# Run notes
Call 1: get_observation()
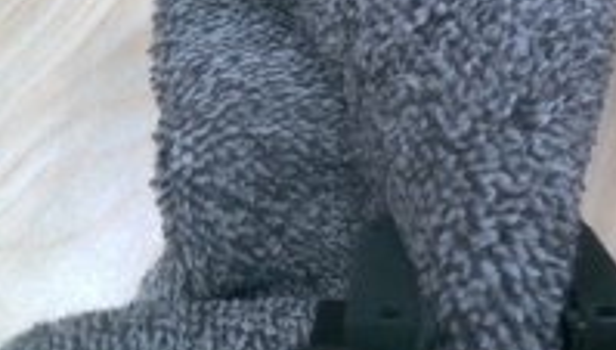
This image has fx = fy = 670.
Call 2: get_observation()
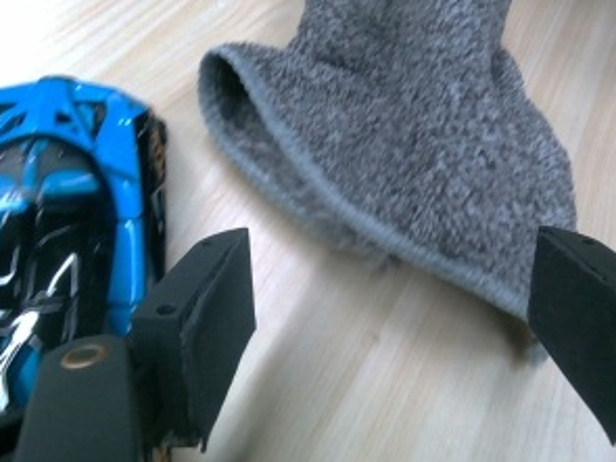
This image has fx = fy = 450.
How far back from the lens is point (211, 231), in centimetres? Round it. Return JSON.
{"estimate_cm": 16}
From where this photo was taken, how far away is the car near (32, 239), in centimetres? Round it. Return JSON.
{"estimate_cm": 12}
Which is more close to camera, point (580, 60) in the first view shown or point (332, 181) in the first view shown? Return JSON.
{"estimate": "point (580, 60) in the first view shown"}
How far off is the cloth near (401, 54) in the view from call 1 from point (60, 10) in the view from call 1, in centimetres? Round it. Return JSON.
{"estimate_cm": 11}
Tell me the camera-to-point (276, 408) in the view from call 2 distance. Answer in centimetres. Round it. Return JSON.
{"estimate_cm": 13}
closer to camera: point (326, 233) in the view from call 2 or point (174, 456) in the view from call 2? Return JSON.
{"estimate": "point (174, 456) in the view from call 2"}
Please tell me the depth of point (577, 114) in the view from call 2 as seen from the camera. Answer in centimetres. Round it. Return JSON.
{"estimate_cm": 20}
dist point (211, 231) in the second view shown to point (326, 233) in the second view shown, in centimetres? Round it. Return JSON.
{"estimate_cm": 4}
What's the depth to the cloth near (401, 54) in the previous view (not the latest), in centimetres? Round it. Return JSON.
{"estimate_cm": 9}
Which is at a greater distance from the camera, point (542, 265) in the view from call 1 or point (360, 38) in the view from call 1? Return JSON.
{"estimate": "point (360, 38) in the view from call 1"}
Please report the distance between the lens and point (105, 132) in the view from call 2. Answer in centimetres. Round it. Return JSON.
{"estimate_cm": 15}
